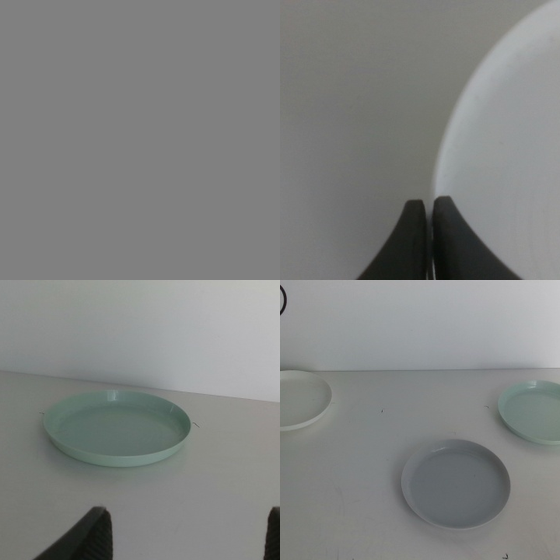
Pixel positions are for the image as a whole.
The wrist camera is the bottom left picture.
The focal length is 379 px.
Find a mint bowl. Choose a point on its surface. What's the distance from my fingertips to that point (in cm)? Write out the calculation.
Where the fingertips would meet: at (193, 530), depth ≈ 11.9 cm
Mint bowl: at (117, 427), depth ≈ 50.2 cm
Forward = object depth - fingertip depth = 50.2 - 11.9 = 38.3 cm
Right of the fingertips ≈ -7.8 cm
Down from the fingertips ≈ -3.5 cm
Straight-line distance = sqrt(forward^2 + right^2 + down^2) = sqrt(38.3^2 + (-7.8)^2 + (-3.5)^2) = 39.2 cm
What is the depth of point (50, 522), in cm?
33.6
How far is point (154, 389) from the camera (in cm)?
64.5
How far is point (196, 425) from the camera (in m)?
0.538
